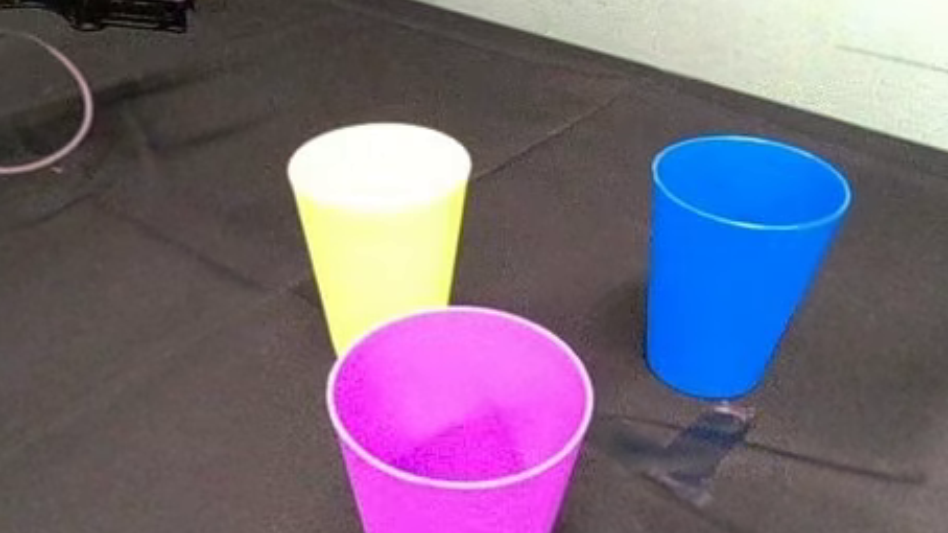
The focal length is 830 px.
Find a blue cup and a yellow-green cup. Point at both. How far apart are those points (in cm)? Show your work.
Blue cup: at (723, 276), depth ≈ 26.9 cm
Yellow-green cup: at (389, 270), depth ≈ 28.3 cm
Gap across the image ≈ 11.0 cm
Depth gap = 28.3 − 26.9 = 1.4 cm
Straight-line distance = √(gap across the image² + depth gap²) = √(11.0² + 1.4²) = 11.1 cm
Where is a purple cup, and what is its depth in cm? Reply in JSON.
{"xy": [460, 406], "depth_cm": 24.3}
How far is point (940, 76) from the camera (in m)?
0.672
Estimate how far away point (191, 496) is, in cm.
28.1
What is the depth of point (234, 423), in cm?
30.8
